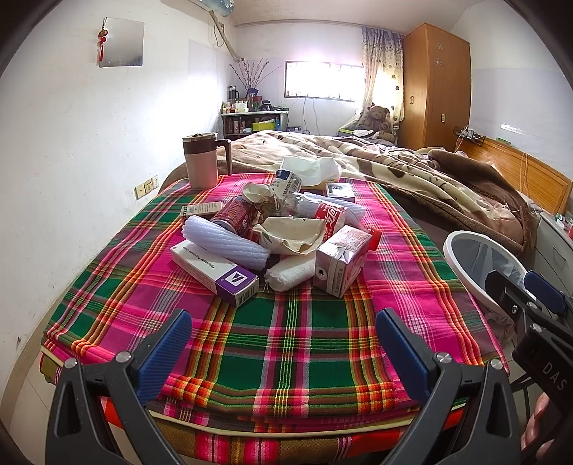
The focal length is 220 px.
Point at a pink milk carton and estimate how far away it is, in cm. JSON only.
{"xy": [342, 261], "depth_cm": 20.4}
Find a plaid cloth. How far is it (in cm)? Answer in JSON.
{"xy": [286, 322], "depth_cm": 20.6}
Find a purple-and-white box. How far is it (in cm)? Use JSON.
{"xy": [215, 268], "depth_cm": 23.6}
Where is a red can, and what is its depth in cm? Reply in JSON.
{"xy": [234, 216], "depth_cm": 29.0}
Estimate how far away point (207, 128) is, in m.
1.93
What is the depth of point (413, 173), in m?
0.79
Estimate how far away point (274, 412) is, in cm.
12.5
